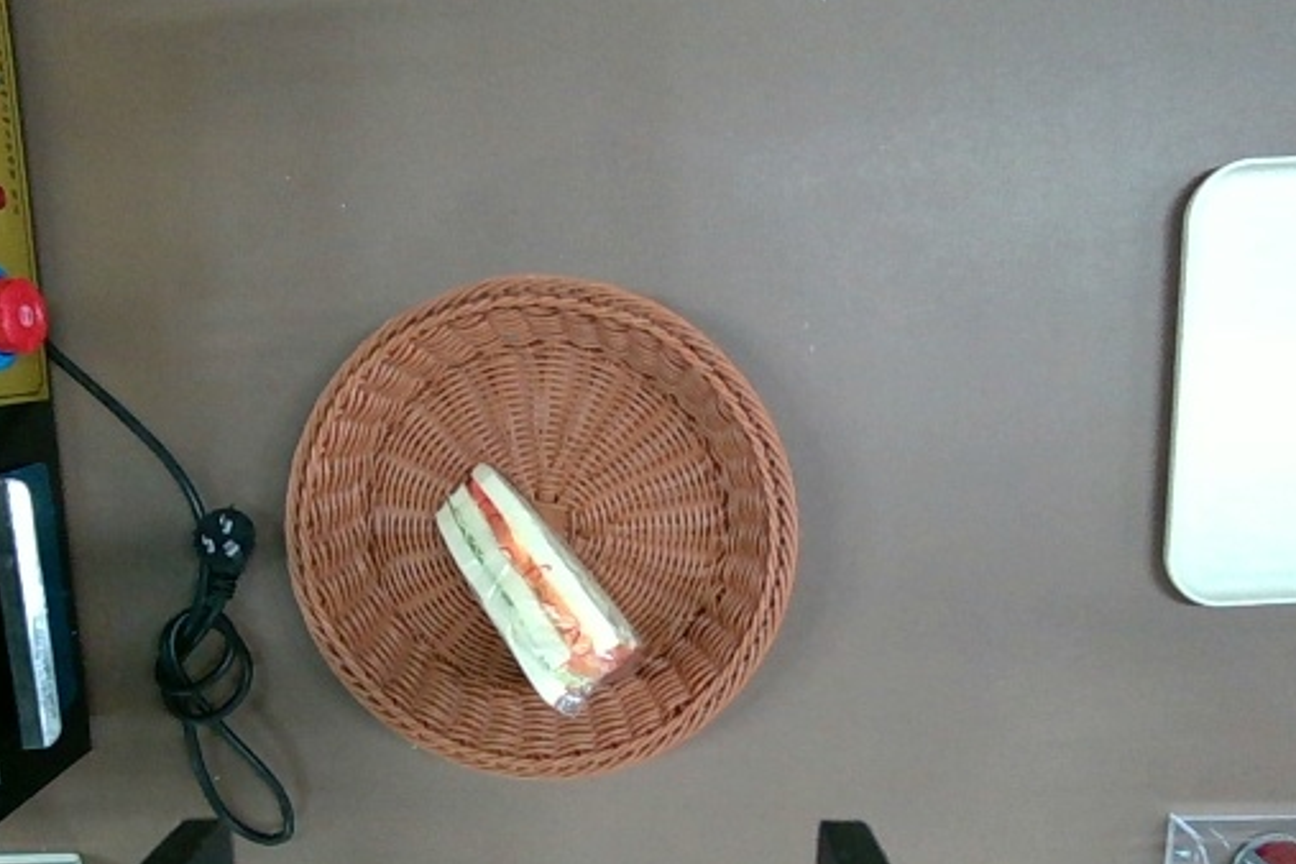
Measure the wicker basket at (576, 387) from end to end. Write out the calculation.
Physical size ≈ 28.9 cm
Edge pixels: (287, 526), (796, 526)
Apparent size = 796 - 287 = 509 px
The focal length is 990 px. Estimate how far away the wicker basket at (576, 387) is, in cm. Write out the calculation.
Depth = focal length * physical size / apparent size = 990 * 28.9 / 509 = 56.2 cm
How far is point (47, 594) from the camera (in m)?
0.576
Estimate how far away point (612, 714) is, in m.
0.605
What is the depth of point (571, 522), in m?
0.603
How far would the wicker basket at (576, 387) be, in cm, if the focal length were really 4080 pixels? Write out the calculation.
Depth = focal length * physical size / apparent size = 4080 * 28.9 / 509 = 231.7 cm
